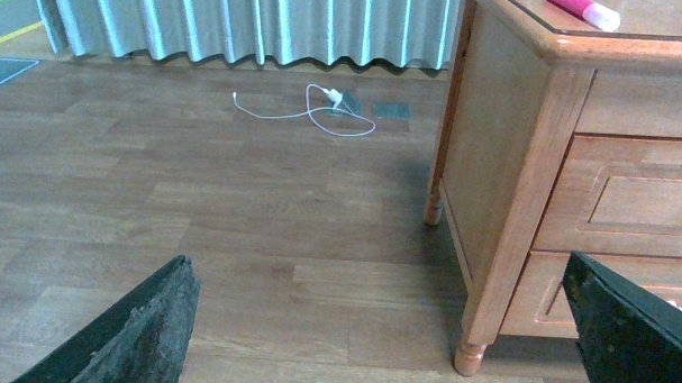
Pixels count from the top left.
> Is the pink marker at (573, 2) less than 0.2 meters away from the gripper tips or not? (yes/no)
no
